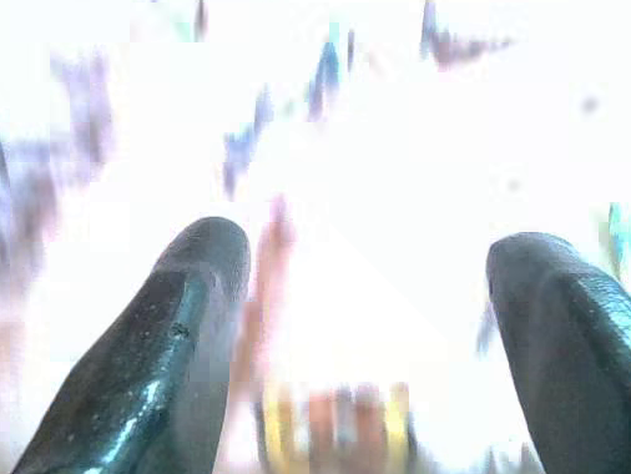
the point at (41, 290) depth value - 220 mm.
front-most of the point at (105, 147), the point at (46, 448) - The point at (46, 448).
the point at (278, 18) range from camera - 347 mm.
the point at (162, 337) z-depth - 63 mm.
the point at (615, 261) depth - 340 mm.
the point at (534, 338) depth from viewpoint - 81 mm.
